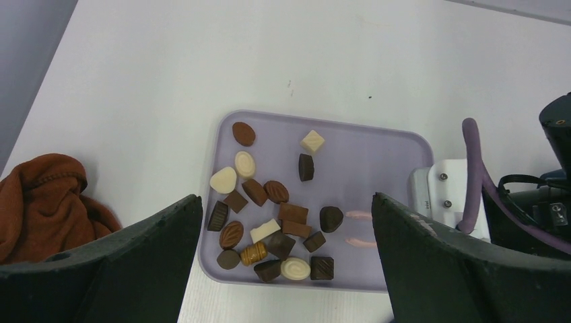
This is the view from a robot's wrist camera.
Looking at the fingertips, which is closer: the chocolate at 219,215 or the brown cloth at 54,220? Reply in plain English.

When the chocolate at 219,215 and the brown cloth at 54,220 are compared by distance to the fingertips, the closer is the chocolate.

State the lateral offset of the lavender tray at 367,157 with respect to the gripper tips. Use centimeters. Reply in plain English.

Seen from the wrist camera, the lavender tray at 367,157 is offset from the fingertips by 11.4 cm to the right.

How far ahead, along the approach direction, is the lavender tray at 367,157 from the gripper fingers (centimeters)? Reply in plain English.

Counting only the direction the gripper points, the lavender tray at 367,157 is ahead of the jaw tips by 18.7 cm.

